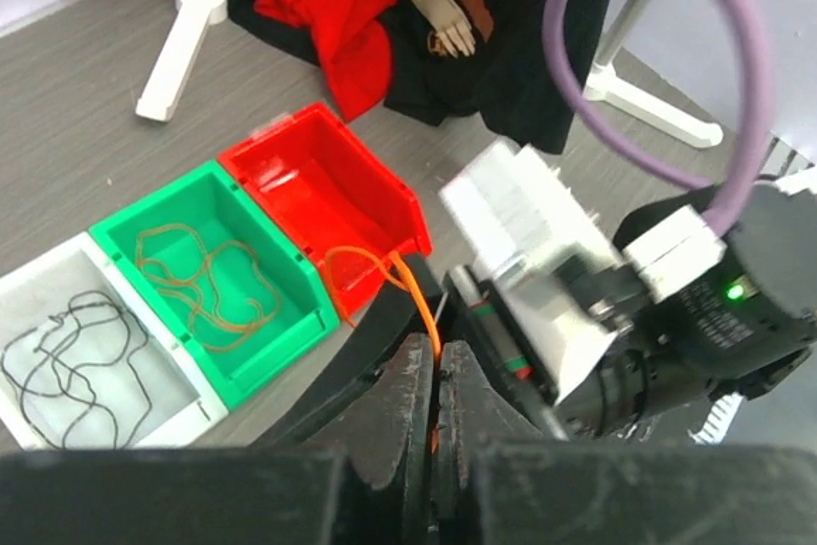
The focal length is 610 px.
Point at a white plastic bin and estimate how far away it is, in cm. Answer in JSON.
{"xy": [55, 333], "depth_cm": 52.0}
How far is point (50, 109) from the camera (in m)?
0.613
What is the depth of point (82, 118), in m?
0.618
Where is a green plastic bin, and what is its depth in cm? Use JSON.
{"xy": [201, 203], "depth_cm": 56.1}
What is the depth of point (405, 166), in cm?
68.5
